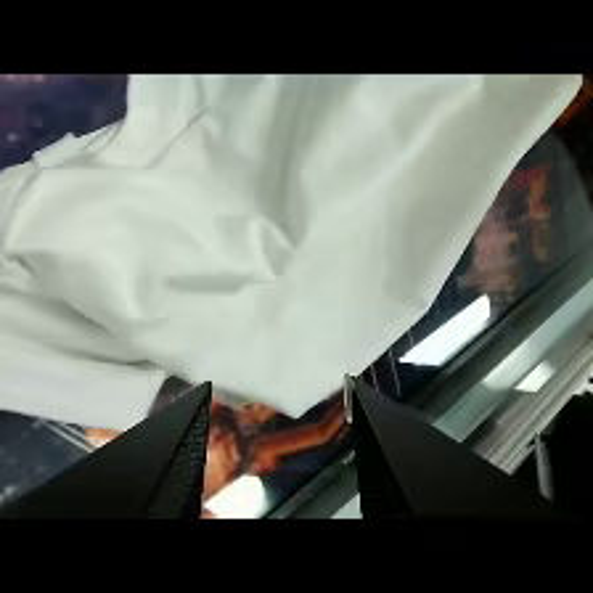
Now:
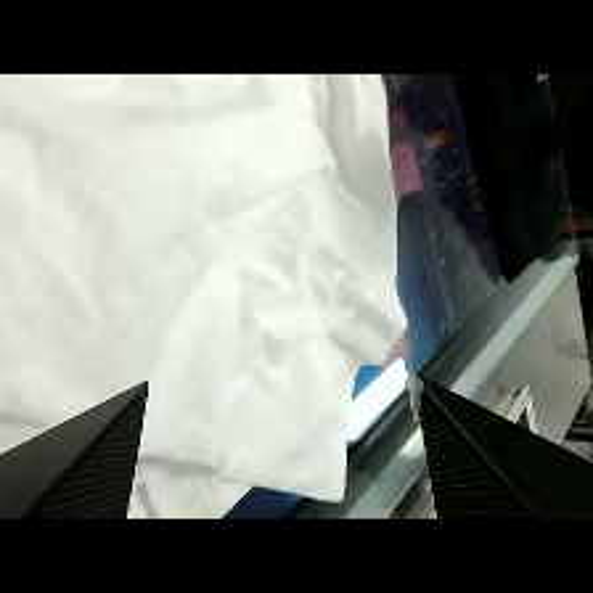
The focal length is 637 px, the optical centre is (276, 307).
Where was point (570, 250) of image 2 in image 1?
out of view
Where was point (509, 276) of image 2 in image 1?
out of view
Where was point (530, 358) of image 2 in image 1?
out of view
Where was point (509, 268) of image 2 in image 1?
out of view
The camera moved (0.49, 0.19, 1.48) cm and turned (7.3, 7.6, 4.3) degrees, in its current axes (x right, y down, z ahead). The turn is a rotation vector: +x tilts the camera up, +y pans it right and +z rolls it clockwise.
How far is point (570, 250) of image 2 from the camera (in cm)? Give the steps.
In image 1: out of view, so can't triangulate
Depth ~ 105.0 cm
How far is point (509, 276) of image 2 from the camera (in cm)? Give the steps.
In image 1: out of view, so can't triangulate
Depth ~ 83.5 cm
